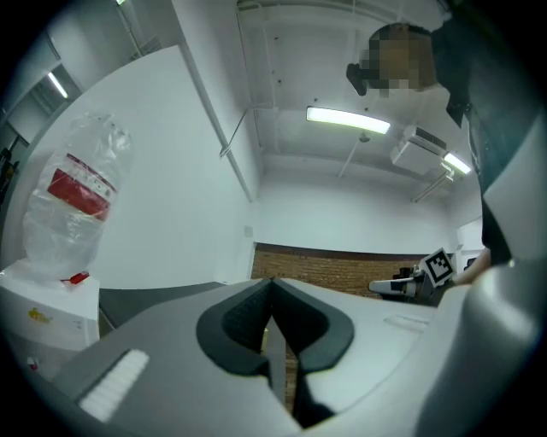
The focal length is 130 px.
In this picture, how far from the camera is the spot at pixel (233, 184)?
The spot at pixel (233, 184) sits about 160.9 centimeters away.
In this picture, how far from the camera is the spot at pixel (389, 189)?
The spot at pixel (389, 189) sits about 240.0 centimeters away.
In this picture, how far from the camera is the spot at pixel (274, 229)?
The spot at pixel (274, 229) sits about 231.2 centimeters away.
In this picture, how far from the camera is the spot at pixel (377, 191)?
The spot at pixel (377, 191) sits about 241.1 centimeters away.
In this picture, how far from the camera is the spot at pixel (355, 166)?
The spot at pixel (355, 166) sits about 228.4 centimeters away.
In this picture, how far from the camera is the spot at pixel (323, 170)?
The spot at pixel (323, 170) sits about 258.1 centimeters away.
